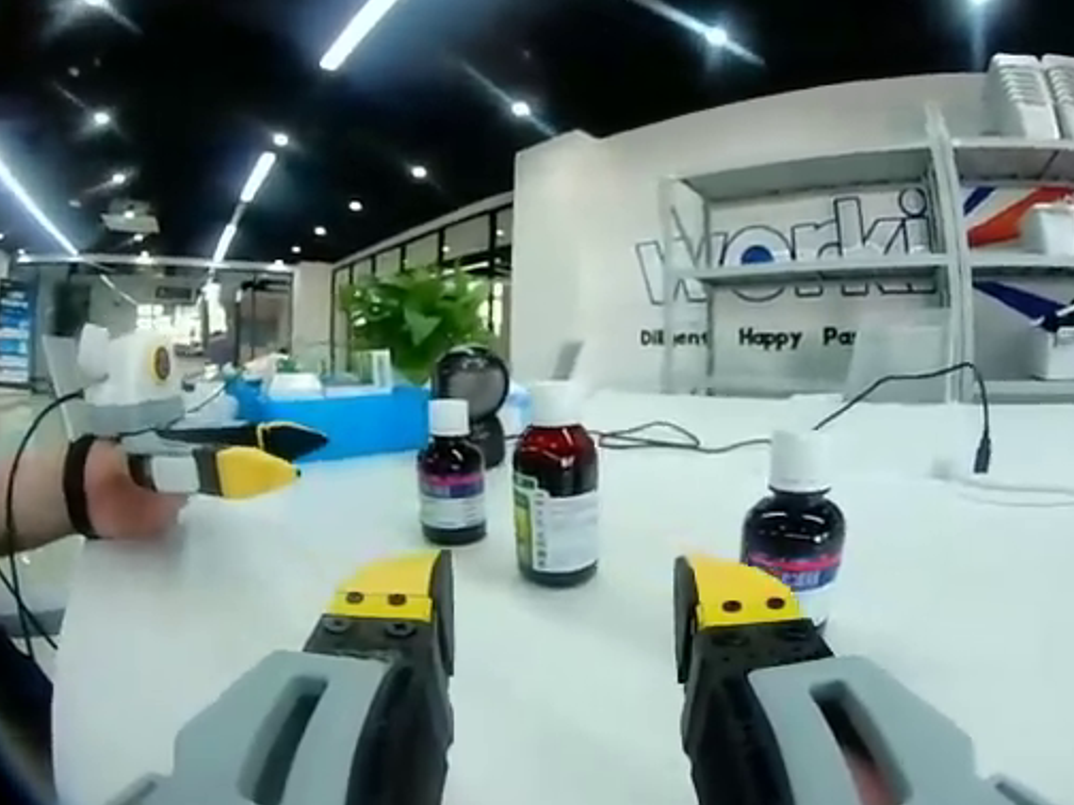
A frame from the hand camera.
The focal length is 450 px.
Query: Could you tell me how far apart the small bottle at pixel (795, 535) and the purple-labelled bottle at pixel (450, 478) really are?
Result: ~21.4 centimeters
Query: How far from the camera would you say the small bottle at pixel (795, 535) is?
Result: ~15.4 centimeters
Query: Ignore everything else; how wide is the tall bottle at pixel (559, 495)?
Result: ~4.6 centimeters
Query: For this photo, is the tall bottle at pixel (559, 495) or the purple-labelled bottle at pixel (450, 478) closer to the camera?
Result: the tall bottle
